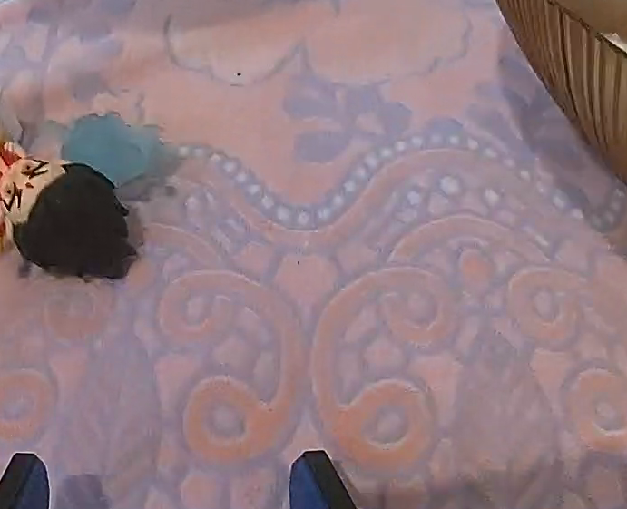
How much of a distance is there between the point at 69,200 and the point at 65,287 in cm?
2.9

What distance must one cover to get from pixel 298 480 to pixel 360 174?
0.349ft

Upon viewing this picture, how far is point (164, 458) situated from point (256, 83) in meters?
0.156

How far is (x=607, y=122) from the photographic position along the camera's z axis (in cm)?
13.0

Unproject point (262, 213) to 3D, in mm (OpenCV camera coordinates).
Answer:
(-16, -13, 174)

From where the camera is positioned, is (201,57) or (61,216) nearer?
(61,216)

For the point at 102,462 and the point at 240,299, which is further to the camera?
the point at 240,299

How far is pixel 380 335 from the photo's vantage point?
0.144 m

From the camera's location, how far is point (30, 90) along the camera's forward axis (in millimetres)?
213

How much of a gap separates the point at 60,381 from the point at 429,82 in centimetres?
17.7

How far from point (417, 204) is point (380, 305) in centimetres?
4.1

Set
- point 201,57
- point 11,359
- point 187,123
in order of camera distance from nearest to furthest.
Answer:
1. point 11,359
2. point 187,123
3. point 201,57

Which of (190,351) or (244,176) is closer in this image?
(190,351)

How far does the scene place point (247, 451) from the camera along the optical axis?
12.3 cm

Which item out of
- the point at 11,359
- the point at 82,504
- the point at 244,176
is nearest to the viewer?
the point at 82,504

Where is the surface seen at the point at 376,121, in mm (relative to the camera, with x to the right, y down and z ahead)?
(25, -49, 203)

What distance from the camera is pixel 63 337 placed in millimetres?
144

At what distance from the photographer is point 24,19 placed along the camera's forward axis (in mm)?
253

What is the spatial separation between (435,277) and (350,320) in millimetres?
29

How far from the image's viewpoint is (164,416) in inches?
5.08

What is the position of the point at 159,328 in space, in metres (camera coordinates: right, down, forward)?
(-0.042, 0.020, 0.146)

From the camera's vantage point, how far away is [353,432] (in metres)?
0.126

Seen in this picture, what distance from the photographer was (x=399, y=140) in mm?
195
